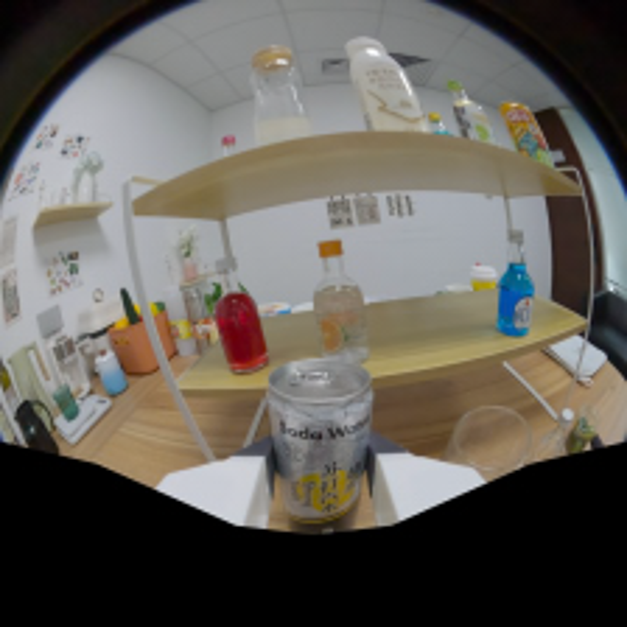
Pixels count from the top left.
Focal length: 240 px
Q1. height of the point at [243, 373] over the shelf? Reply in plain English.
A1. Measured up from the shelf, the point at [243, 373] is at 0.0 centimeters.

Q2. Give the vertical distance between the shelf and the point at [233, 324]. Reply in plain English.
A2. Measured up from the shelf, the point at [233, 324] is at 4.8 centimeters.

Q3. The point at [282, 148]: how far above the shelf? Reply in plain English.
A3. The point at [282, 148] is 16.6 centimeters above the shelf.

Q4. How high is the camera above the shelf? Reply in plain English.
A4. The lens's height over the shelf is 10.4 centimeters.

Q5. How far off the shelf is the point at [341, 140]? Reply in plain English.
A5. Measured up from the shelf, the point at [341, 140] is at 16.5 centimeters.

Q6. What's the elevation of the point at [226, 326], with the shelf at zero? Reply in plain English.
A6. The point at [226, 326] is 4.7 centimeters above the shelf.

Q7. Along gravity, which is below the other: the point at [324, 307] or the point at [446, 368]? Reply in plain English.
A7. Of the point at [324, 307] and the point at [446, 368], the point at [446, 368] is lower.

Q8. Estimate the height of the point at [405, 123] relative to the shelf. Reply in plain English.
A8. Measured up from the shelf, the point at [405, 123] is at 18.4 centimeters.

